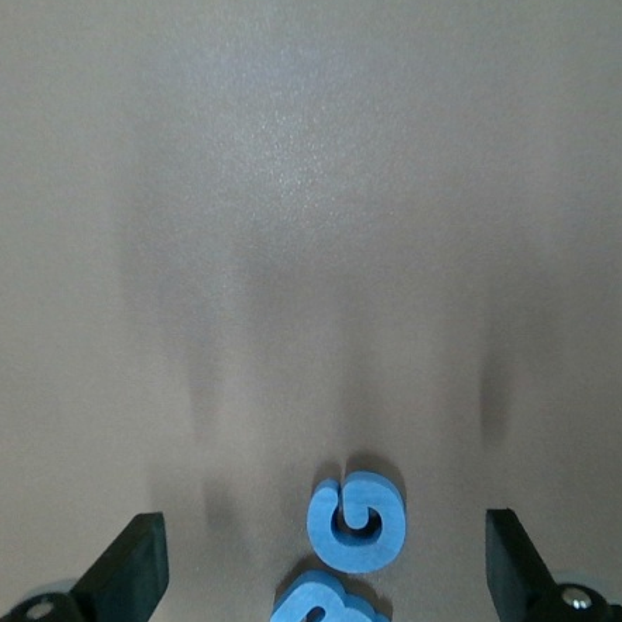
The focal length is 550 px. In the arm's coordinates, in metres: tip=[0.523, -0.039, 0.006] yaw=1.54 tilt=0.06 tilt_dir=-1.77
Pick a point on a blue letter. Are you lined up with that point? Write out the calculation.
Blue letter: at (349, 552)
Where the gripper would land: (330, 507)
Offset right in the picture ≈ 0.005 m
Offset up in the picture ≈ -0.015 m
Picture right, in the arm's axes = (cos(yaw), sin(yaw)) = (cos(1.54), sin(1.54)) = (0.031, 1.000)
Picture up, in the arm's axes = (-sin(yaw), cos(yaw)) = (-1.000, 0.031)
Move = offset right × picture right + offset up × picture up = 0.005 × (0.031, 1.000) + (-0.015) × (-1.000, 0.031) = (0.015, 0.005) m
New position = tip + move = (0.523, -0.039) + (0.015, 0.005) = (0.538, -0.034) m
Length of the move = √(0.015² + 0.005²) = 0.016 m
Lined up (within 0.02 m)? 0.016 < 0.02, so yes
